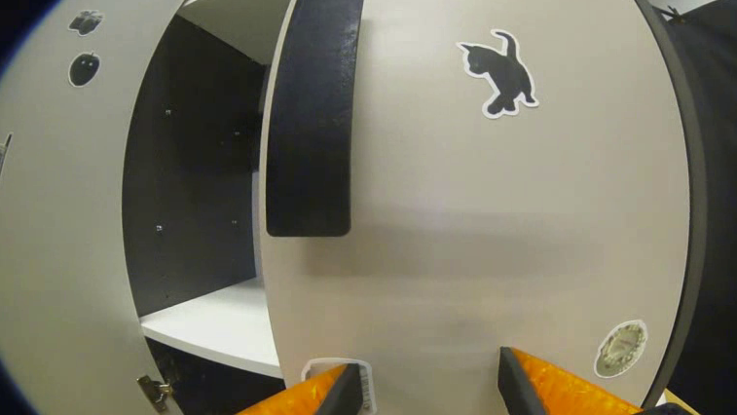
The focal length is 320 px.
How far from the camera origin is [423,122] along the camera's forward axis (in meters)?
0.135

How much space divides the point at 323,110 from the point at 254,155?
1.607 ft

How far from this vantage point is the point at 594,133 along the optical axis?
12.5cm

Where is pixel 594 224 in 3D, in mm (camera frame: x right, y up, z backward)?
(112, -8, -126)

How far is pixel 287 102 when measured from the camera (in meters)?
0.112

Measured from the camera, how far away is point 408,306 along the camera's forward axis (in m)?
0.137

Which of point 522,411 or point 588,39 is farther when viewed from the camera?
point 588,39

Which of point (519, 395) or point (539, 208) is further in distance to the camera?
point (539, 208)

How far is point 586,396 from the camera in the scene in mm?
70

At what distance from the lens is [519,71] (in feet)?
0.425

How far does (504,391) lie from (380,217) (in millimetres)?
113

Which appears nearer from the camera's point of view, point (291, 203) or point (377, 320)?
point (291, 203)

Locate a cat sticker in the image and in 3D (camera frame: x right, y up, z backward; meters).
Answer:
[501,74], at (0.062, 0.076, -0.131)

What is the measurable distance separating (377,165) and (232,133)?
0.458m

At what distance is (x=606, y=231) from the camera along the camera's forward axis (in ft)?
0.410

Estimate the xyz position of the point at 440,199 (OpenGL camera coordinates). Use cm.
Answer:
(3.2, 0.4, -13.5)

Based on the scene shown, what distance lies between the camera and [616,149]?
124 millimetres

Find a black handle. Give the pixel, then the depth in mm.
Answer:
(312, 103), 111 mm

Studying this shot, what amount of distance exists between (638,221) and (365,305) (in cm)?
15.6
